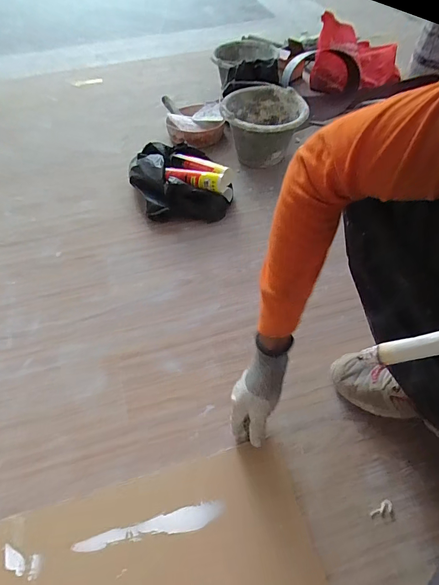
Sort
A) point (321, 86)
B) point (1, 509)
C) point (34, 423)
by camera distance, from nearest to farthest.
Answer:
1. point (1, 509)
2. point (34, 423)
3. point (321, 86)

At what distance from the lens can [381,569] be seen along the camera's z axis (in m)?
0.545

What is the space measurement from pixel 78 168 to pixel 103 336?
646mm

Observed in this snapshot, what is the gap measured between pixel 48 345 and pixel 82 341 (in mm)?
77

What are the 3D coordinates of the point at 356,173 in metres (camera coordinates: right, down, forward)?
(0.141, -0.122, 0.376)

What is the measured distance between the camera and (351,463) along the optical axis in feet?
2.051

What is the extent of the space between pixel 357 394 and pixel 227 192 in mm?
612

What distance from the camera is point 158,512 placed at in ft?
1.916

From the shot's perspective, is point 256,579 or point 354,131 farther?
point 256,579

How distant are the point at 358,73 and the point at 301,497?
4.619 ft

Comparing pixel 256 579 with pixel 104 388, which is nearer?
pixel 256 579

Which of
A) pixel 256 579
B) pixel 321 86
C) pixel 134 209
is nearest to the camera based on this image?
pixel 256 579

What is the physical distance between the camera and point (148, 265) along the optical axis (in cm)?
92.6

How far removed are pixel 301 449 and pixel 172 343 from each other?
325 mm

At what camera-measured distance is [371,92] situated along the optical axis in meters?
1.338

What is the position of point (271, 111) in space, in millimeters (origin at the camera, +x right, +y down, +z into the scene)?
(162, -570, 1146)

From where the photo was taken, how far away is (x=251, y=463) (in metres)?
0.632

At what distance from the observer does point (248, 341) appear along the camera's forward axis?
77.7 cm

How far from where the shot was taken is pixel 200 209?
0.990m

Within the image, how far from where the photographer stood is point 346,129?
0.380m

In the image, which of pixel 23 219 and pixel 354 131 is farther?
pixel 23 219

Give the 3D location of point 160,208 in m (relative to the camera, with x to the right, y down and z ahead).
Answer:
(-0.159, -0.225, 0.979)

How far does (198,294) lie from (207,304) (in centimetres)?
3.7
